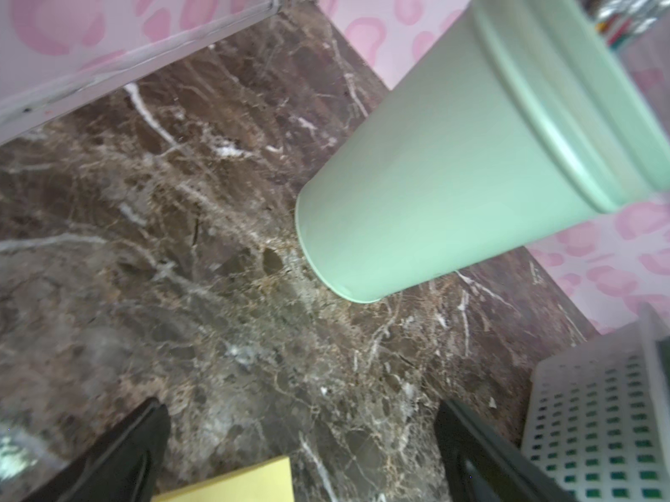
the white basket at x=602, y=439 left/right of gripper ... right
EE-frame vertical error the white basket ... down by 9.7 centimeters
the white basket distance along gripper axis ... 5.0 centimeters
